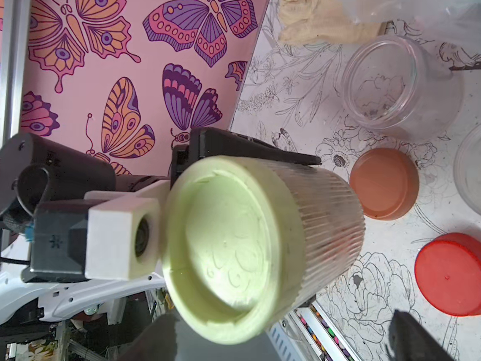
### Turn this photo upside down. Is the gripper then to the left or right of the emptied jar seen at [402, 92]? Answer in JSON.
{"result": "right"}

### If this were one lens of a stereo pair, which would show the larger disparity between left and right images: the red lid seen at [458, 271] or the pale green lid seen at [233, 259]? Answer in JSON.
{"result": "the pale green lid"}

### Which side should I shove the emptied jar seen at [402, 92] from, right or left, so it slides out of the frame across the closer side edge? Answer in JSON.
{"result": "left"}

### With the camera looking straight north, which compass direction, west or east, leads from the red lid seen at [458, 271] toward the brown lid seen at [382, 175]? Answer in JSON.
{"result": "west"}

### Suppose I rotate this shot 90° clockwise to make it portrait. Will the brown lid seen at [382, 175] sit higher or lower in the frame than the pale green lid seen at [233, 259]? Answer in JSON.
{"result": "lower"}

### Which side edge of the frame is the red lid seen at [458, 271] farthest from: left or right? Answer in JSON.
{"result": "left"}

